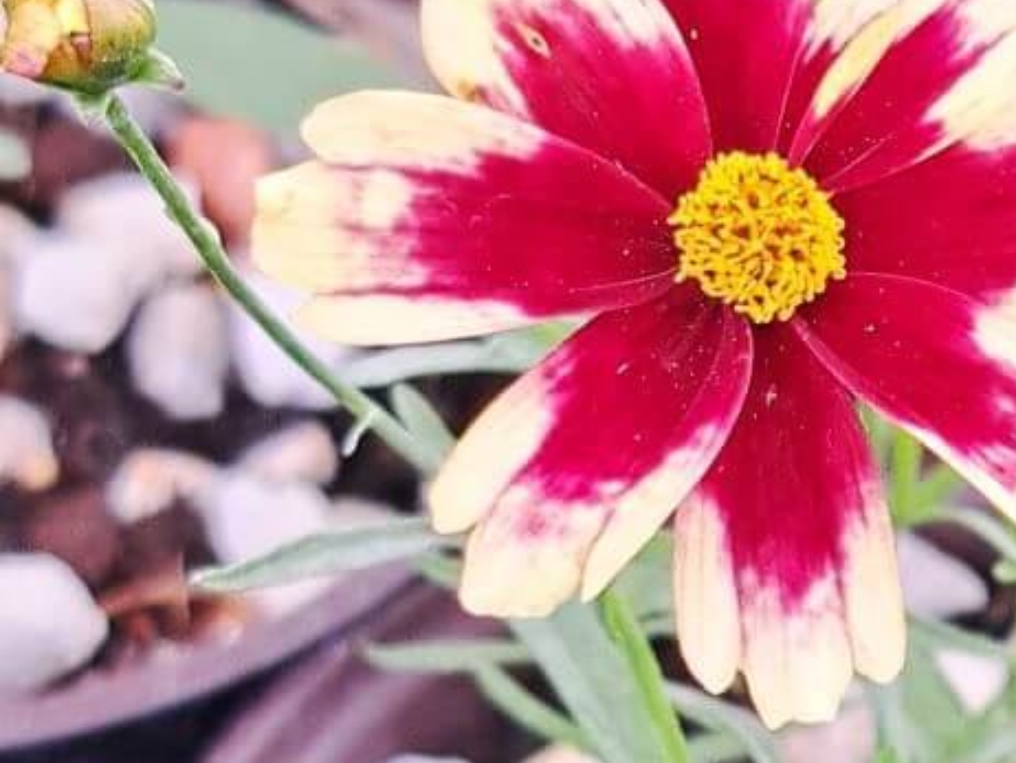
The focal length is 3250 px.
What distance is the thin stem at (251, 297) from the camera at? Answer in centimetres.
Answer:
16
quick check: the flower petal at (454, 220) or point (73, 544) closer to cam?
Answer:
flower petal at (454, 220)
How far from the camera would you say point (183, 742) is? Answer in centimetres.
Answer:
27
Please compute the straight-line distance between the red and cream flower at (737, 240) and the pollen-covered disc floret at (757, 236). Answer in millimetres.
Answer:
1
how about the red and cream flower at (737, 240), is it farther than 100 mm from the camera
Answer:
yep
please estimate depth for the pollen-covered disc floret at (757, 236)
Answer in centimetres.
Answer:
17
